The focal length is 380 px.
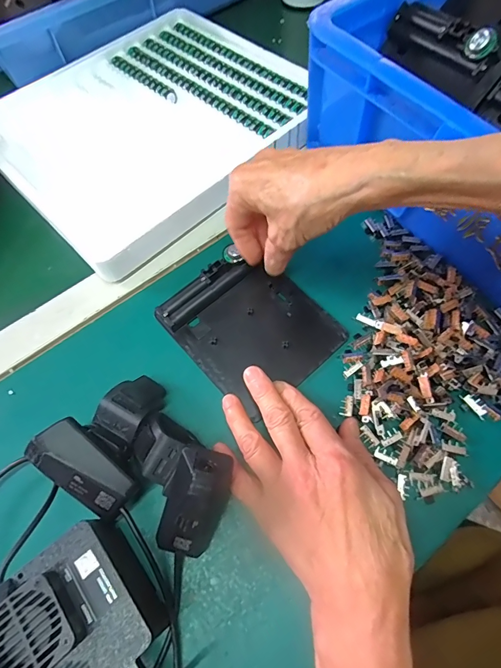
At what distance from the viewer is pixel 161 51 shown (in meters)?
0.474

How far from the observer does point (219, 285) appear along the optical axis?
325mm

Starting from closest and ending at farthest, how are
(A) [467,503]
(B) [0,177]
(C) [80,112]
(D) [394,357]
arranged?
(A) [467,503]
(D) [394,357]
(B) [0,177]
(C) [80,112]

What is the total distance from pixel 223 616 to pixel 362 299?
25.0cm

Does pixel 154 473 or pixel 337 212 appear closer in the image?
pixel 337 212

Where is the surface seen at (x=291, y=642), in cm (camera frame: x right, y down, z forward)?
(2.5, 18.5, 22.5)

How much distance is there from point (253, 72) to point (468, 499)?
480mm

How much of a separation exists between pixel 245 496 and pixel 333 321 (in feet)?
0.507

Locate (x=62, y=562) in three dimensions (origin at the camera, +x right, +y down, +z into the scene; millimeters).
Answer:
(-106, 129, 212)

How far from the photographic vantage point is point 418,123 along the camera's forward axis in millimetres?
264

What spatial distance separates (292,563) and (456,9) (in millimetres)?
492

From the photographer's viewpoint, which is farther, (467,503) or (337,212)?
(467,503)

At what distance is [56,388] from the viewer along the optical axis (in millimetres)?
304

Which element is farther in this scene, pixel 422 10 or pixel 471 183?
pixel 422 10

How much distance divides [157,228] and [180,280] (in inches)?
1.95

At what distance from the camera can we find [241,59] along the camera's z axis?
1.500ft

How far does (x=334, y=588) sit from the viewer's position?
0.679ft

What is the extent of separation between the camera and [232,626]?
23.0 centimetres

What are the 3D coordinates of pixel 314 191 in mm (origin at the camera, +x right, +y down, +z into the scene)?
(36, -81, 214)

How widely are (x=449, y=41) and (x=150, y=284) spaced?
32.2cm

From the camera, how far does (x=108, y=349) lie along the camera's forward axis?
1.048 feet

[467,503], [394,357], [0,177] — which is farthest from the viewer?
[0,177]

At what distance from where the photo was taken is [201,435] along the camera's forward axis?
0.280 metres
